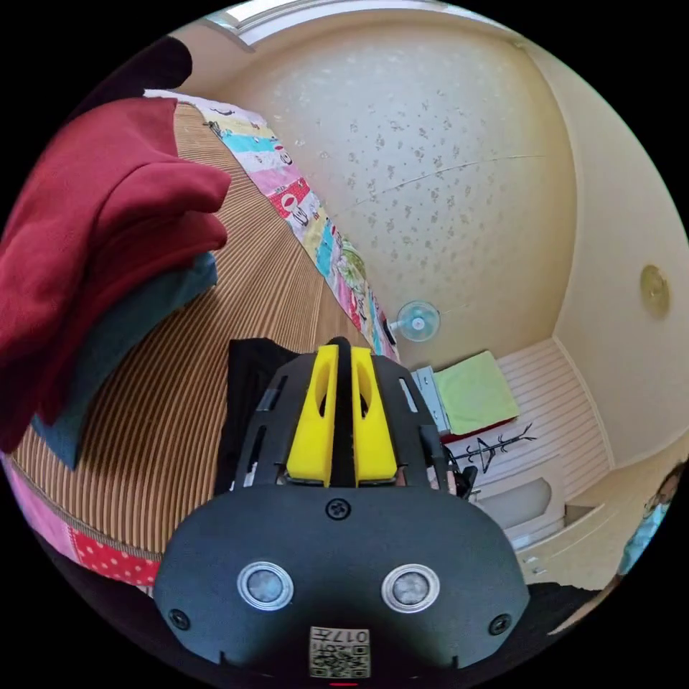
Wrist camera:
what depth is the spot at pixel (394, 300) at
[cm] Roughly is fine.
approx. 182 cm
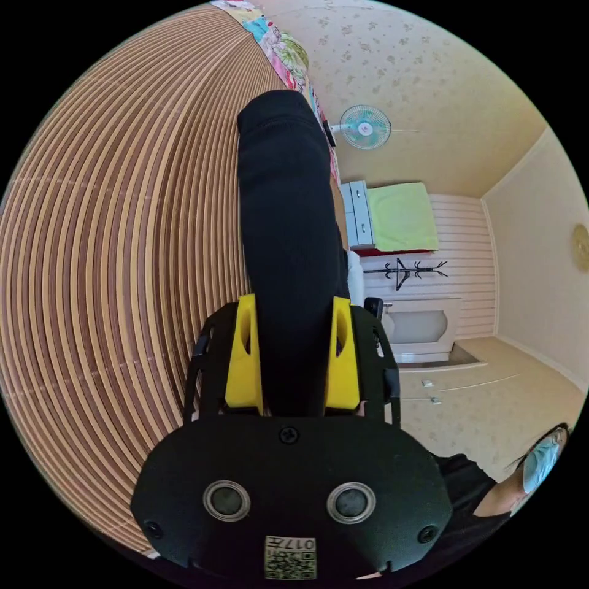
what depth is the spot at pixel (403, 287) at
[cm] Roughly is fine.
approx. 219 cm
